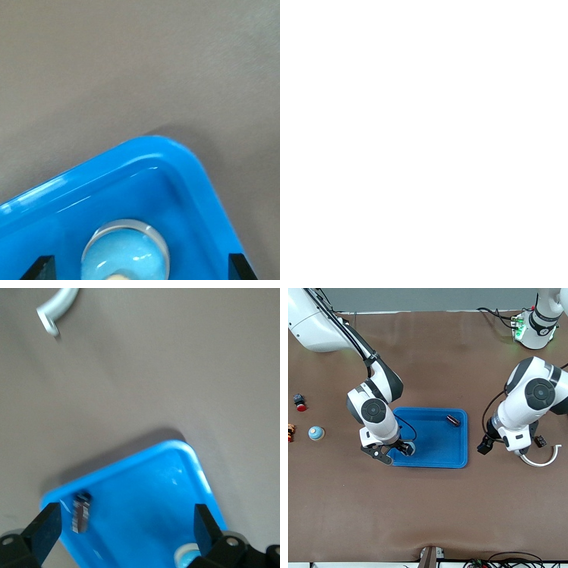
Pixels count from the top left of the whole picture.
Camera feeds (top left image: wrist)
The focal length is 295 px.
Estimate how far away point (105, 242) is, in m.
0.198
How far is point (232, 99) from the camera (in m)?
0.210
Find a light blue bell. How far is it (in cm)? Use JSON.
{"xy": [125, 268], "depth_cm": 19.0}
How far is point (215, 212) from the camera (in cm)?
18.8
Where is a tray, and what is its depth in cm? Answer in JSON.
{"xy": [31, 212], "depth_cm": 19.5}
